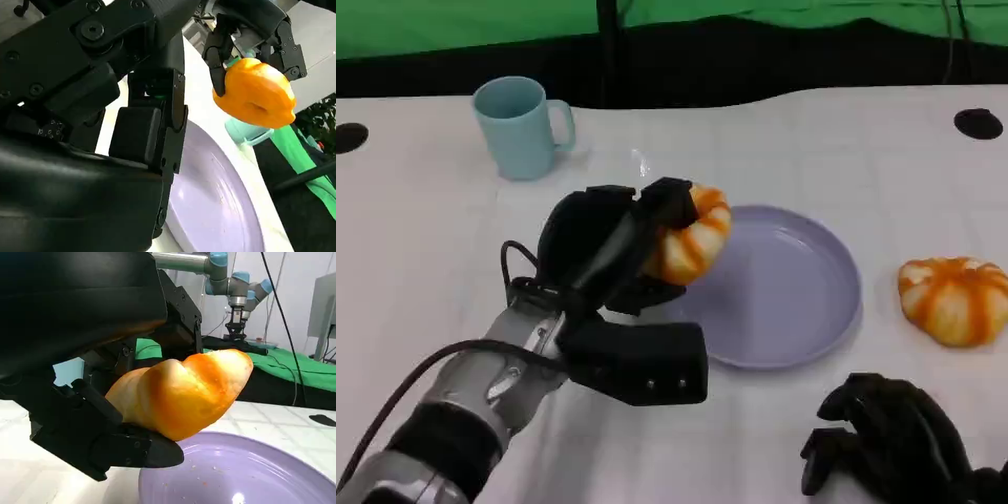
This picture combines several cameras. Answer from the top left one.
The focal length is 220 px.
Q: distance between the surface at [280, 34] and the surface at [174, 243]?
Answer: 214mm
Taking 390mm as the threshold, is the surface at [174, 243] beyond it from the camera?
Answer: No
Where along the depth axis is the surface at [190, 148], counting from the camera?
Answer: 293mm
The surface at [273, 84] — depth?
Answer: 171mm
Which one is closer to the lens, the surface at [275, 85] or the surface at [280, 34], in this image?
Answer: The surface at [275, 85]
